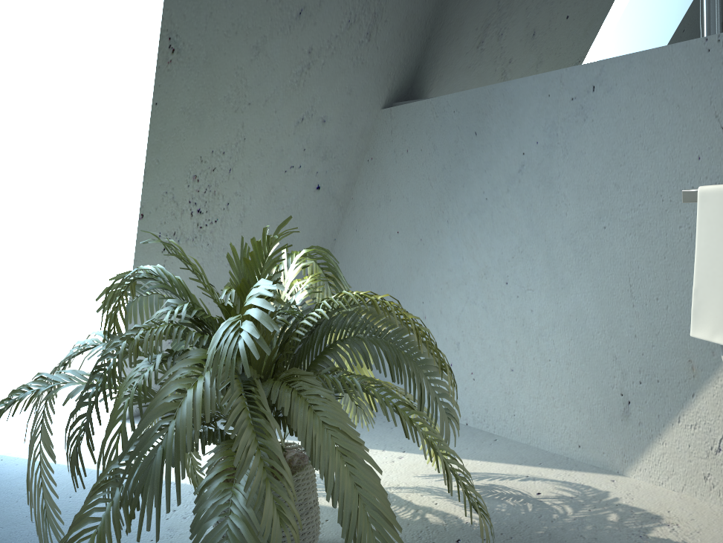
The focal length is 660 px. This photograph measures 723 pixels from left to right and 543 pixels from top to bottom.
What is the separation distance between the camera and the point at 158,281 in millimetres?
1601

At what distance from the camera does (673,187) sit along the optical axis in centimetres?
175

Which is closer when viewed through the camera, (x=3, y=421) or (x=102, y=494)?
(x=102, y=494)

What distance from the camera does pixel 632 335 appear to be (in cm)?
191

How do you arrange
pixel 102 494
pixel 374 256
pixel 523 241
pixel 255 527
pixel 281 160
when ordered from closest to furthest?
pixel 255 527, pixel 102 494, pixel 523 241, pixel 281 160, pixel 374 256

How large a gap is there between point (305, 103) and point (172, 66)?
53cm

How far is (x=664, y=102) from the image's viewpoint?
5.67 feet

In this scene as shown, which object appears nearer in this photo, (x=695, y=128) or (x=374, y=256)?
(x=695, y=128)

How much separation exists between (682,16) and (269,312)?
4.43 feet

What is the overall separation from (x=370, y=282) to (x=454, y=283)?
0.50 m

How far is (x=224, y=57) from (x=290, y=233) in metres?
0.88

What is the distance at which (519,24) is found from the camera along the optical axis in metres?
2.19

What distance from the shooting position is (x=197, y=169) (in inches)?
90.4

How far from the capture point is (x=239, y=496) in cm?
117

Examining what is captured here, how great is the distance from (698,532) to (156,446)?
1352 mm

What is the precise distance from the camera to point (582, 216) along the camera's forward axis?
198 centimetres

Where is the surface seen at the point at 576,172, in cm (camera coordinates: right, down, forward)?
(64, -29, 197)

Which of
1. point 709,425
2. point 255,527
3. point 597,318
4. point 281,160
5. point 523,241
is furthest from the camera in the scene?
point 281,160

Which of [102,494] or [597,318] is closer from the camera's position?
[102,494]

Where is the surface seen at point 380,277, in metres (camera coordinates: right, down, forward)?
(0.08, 0.03, 2.78)

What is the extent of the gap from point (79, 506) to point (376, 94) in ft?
5.87

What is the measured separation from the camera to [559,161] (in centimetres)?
201

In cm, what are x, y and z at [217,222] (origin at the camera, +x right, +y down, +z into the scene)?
(-55, -19, 251)
